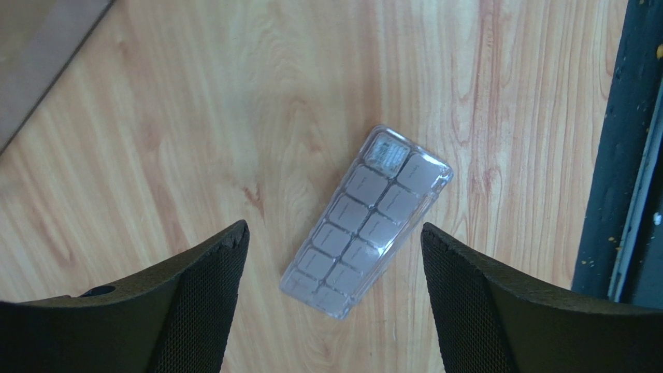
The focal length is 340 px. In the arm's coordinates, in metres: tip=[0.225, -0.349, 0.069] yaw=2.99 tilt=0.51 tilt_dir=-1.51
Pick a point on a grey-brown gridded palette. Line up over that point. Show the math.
Grey-brown gridded palette: pixel (366, 220)
Where the gripper would land: (345, 191)
Offset right in the image: about 0.012 m
Offset up in the image: about -0.019 m
Image right, in the arm's axes = (cos(yaw), sin(yaw)) = (cos(2.99), sin(2.99)) = (-0.989, 0.151)
Image up, in the arm's axes = (-sin(yaw), cos(yaw)) = (-0.151, -0.989)
Move = offset right * image right + offset up * image up = 0.012 * (-0.989, 0.151) + (-0.019) * (-0.151, -0.989) = (-0.009, 0.021) m
New position = tip + move = (0.225, -0.349) + (-0.009, 0.021) = (0.216, -0.328) m
Distance to move = sqrt((-0.009)^2 + 0.021^2) = 0.023 m
Lined up already (within 0.02 m)? 0.023 >= 0.02, so no
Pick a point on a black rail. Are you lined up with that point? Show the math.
Black rail: pixel (622, 148)
Where the gripper would land: (345, 191)
Offset right in the image: about 0.153 m
Offset up in the image: about 0.027 m
Image right, in the arm's axes = (cos(yaw), sin(yaw)) = (cos(2.99), sin(2.99)) = (-0.989, 0.151)
Image up, in the arm's axes = (-sin(yaw), cos(yaw)) = (-0.151, -0.989)
Move = offset right * image right + offset up * image up = 0.153 * (-0.989, 0.151) + 0.027 * (-0.151, -0.989) = (-0.155, -0.004) m
New position = tip + move = (0.225, -0.349) + (-0.155, -0.004) = (0.070, -0.353) m
Distance to move = sqrt((-0.155)^2 + (-0.004)^2) = 0.155 m
Lined up (within 0.02 m)? 0.155 >= 0.02, so no
